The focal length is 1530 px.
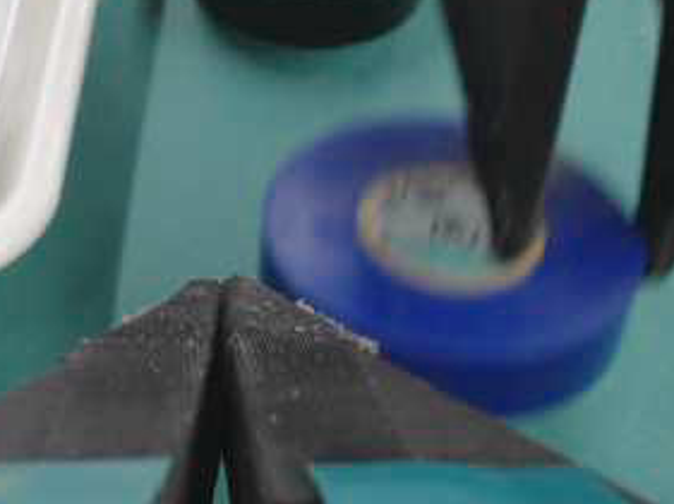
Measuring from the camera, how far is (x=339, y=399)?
0.09 metres

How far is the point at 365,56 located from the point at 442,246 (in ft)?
0.44

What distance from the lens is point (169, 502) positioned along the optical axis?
0.249ft

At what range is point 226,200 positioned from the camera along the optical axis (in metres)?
0.35

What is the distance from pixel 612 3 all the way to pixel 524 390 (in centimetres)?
19.0

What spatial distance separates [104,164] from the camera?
14.07 inches

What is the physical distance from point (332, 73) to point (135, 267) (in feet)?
0.29

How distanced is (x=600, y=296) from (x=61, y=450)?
0.632 ft

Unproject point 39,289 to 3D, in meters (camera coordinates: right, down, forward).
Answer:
(-0.064, 0.008, 0.326)

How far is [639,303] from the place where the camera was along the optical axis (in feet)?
1.13

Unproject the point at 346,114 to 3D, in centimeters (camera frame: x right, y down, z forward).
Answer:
(0.2, -3.4, 38.0)

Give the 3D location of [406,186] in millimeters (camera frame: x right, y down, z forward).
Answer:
(13, -12, 286)

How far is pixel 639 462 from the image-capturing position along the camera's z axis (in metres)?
0.31

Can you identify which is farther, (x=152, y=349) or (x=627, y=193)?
(x=627, y=193)

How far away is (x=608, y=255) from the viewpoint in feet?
0.90

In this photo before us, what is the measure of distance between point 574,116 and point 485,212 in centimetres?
12.9

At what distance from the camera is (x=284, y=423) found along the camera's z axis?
8.7 cm

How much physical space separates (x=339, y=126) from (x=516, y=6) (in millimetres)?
139

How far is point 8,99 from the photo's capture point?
36.7cm
